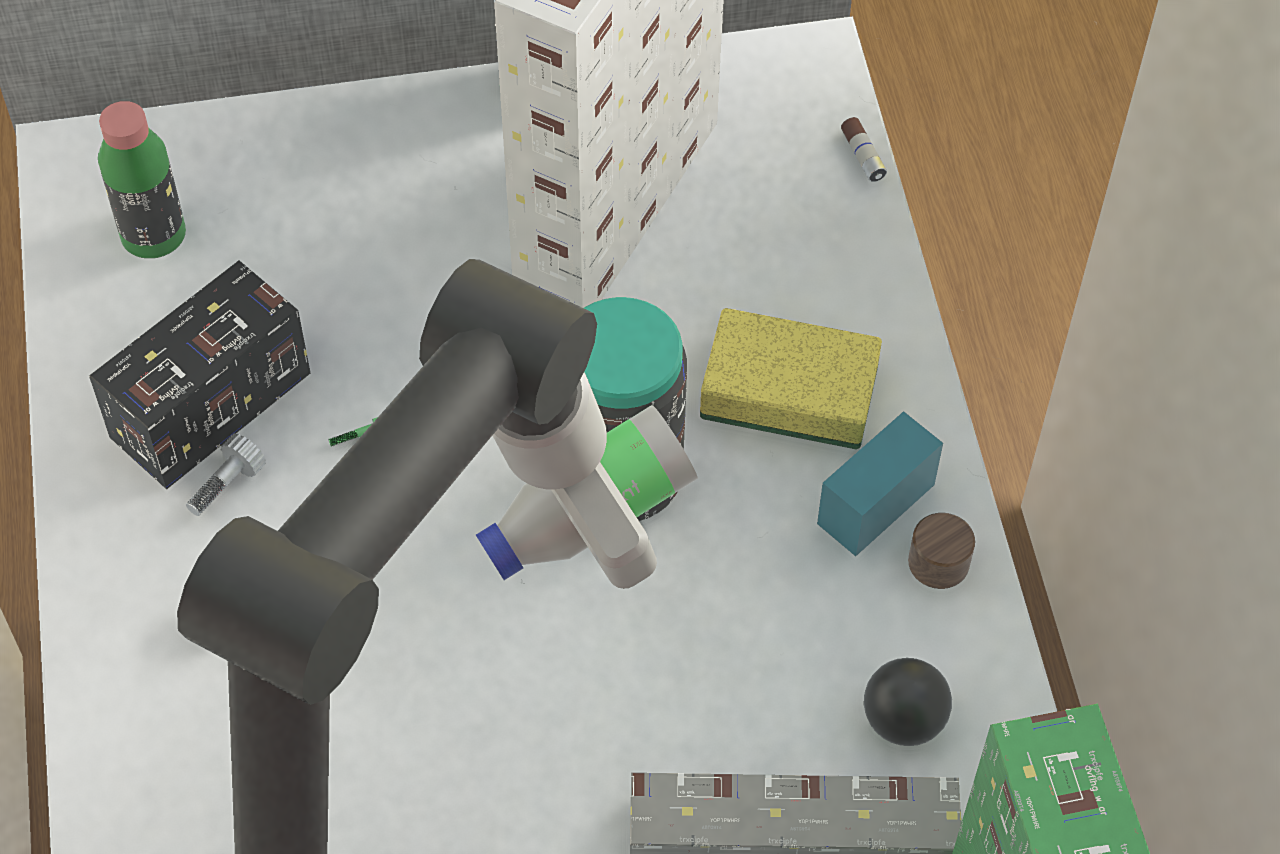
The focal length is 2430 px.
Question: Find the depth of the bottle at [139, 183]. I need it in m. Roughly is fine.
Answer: 1.6 meters

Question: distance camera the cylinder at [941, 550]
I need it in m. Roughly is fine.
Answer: 1.5 meters

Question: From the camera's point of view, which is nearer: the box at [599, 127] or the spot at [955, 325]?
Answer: the box at [599, 127]

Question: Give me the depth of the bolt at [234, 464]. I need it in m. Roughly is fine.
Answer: 1.6 meters

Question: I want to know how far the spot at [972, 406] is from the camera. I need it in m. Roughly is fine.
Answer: 2.6 meters

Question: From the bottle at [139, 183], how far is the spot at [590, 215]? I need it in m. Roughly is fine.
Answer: 0.3 meters

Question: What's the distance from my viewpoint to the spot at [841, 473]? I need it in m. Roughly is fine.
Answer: 1.5 meters

